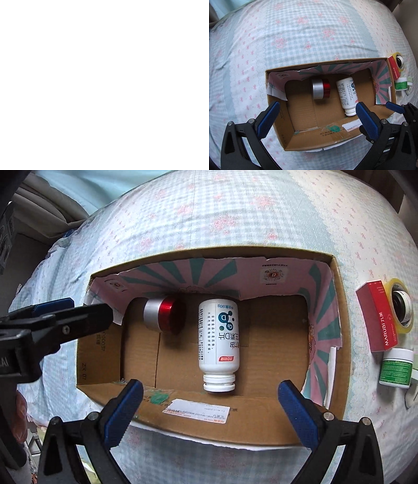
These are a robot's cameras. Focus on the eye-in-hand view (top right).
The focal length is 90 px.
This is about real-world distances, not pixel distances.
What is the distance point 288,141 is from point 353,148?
24.0 centimetres

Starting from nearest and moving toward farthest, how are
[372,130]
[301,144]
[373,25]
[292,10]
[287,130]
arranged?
[372,130], [301,144], [287,130], [292,10], [373,25]

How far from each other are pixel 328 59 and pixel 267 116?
0.230m

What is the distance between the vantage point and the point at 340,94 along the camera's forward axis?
23.3cm

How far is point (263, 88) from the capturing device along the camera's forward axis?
240 mm

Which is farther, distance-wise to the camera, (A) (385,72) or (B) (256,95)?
(B) (256,95)

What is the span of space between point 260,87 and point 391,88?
1.259ft

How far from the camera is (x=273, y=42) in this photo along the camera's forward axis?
0.250m

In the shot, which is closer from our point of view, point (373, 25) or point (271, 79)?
point (271, 79)

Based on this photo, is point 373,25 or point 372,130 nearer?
point 372,130

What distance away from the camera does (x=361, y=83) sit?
265 mm

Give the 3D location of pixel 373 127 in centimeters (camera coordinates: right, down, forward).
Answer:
(5.6, 4.2, 6.4)

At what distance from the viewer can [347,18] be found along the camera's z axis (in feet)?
0.911

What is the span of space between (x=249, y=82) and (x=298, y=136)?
0.218 meters

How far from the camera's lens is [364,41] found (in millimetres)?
278

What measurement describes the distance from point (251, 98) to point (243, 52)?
171mm

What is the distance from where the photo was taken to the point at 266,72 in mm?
153

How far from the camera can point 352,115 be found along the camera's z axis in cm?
23.8

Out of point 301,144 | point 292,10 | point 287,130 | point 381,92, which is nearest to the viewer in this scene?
point 301,144

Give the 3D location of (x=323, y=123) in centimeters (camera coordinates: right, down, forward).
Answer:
(2.8, 11.3, 24.7)

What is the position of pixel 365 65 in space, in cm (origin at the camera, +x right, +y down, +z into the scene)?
(14.1, -5.0, 20.9)

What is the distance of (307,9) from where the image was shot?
0.266 meters

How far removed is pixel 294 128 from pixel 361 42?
37.3cm
